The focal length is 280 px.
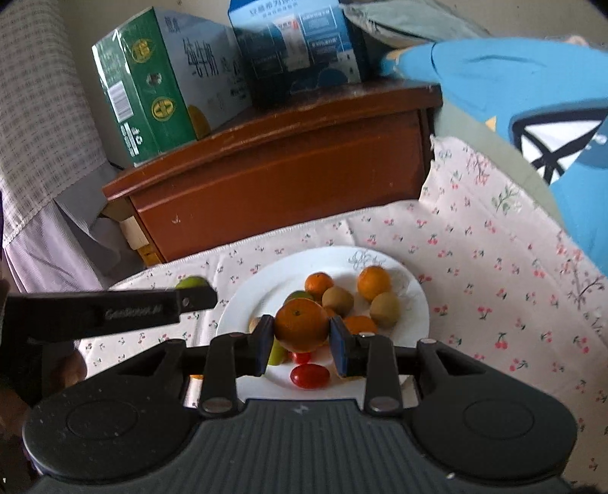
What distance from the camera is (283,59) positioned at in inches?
18.04

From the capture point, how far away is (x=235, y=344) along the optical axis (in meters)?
0.095

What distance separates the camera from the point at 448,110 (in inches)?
11.04

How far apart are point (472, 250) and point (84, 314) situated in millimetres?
341

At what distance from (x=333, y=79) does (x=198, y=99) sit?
272 millimetres

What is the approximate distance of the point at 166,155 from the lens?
318 mm

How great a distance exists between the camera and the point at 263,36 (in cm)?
43.5

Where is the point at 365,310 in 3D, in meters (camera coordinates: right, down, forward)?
(0.061, 0.052, 0.261)

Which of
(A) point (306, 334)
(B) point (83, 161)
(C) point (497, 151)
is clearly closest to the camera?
(A) point (306, 334)

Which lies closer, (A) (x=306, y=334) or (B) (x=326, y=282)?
(A) (x=306, y=334)

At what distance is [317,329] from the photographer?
13.7 centimetres

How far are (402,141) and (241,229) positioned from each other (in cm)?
26.1

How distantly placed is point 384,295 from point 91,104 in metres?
0.854

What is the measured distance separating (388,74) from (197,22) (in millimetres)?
339

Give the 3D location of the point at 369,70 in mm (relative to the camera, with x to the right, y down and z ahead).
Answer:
(133, -356, 448)

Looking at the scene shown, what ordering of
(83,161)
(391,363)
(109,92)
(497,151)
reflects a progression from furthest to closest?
1. (83,161)
2. (109,92)
3. (497,151)
4. (391,363)

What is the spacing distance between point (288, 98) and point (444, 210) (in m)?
0.328

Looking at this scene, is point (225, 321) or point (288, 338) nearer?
point (288, 338)

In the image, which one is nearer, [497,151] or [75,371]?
[75,371]

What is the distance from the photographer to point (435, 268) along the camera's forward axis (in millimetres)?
283

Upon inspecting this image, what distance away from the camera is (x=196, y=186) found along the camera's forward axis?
0.363 m

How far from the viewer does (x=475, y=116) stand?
8.88 inches

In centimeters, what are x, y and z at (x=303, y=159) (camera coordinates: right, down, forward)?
(0.4, -12.4, 35.0)
